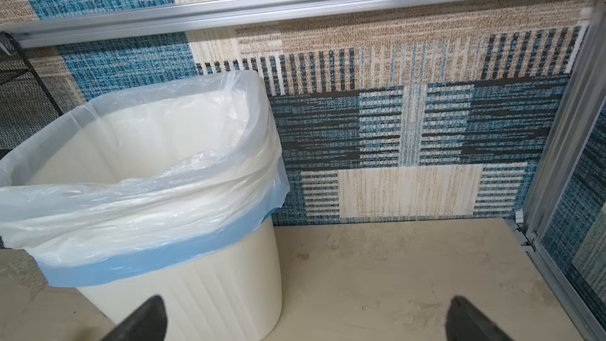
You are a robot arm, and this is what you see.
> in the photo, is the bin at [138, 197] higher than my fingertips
Yes.
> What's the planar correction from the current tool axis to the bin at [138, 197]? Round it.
12 centimetres to the left and 3 centimetres down.
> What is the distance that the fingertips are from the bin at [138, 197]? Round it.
17 centimetres.
